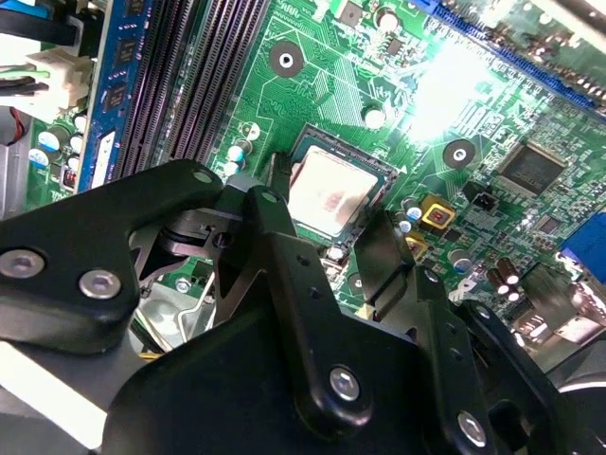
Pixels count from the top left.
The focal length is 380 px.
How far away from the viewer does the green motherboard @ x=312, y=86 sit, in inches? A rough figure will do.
5 in
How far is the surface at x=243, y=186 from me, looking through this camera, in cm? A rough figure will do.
12 cm
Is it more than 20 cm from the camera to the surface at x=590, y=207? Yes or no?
no
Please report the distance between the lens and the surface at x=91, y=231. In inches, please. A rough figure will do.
3 in
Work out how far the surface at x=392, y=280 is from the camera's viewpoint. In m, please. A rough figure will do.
0.13 m
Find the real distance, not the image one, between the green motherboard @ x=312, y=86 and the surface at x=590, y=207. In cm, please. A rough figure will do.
13 cm
